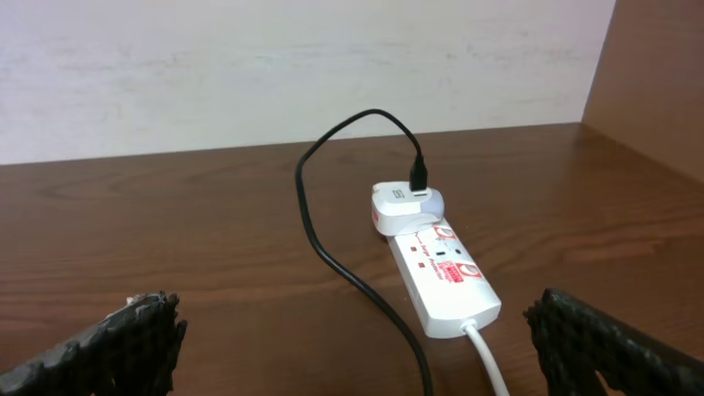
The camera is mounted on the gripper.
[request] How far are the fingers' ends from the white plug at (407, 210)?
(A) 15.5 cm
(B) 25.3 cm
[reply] (B)
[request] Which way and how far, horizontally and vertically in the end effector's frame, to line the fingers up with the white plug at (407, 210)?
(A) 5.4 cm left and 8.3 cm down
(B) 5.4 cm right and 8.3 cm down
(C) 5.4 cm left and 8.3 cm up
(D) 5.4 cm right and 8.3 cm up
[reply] (B)
